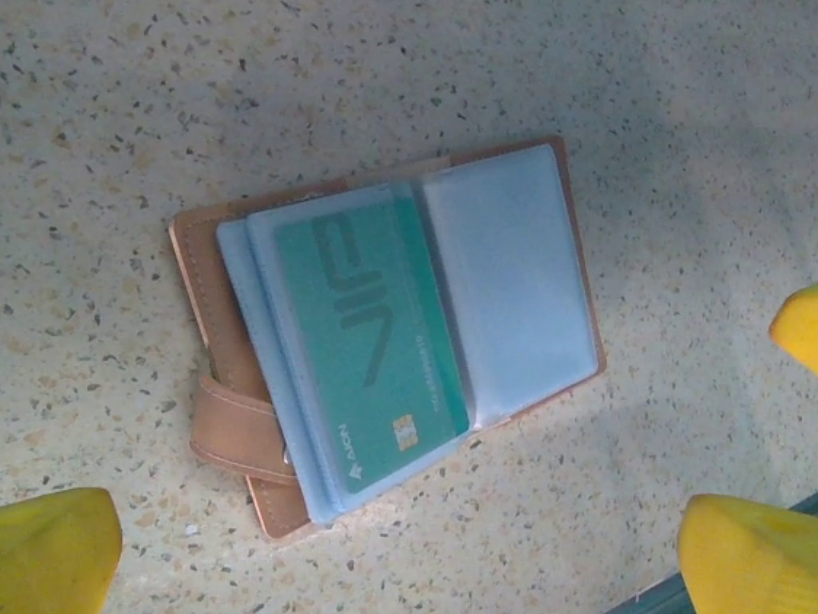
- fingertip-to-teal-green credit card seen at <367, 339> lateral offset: Left by 0.4 in
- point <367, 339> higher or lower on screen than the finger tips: Higher
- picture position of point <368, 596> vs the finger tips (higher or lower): Lower
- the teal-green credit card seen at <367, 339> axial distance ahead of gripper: 3.6 in
